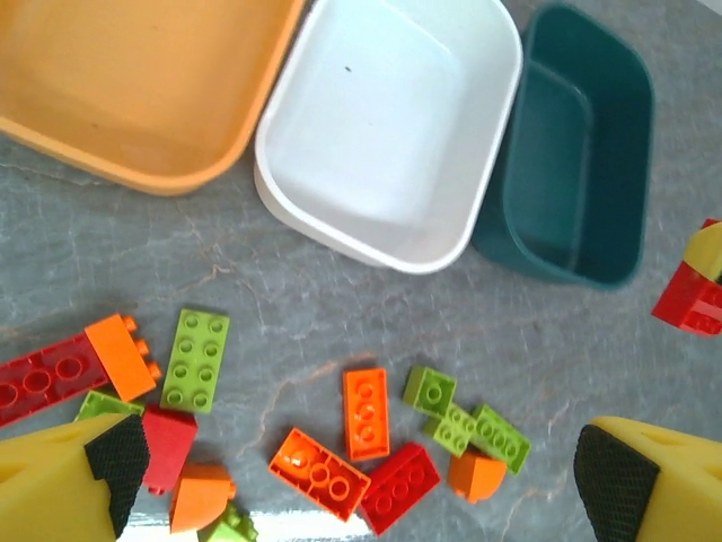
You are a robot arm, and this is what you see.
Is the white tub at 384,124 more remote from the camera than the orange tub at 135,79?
yes
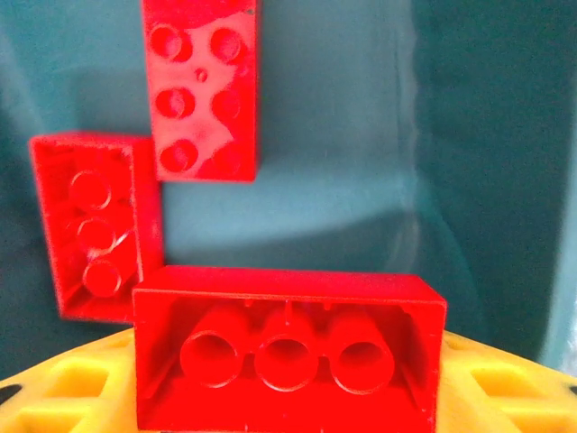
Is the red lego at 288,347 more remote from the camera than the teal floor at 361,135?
no
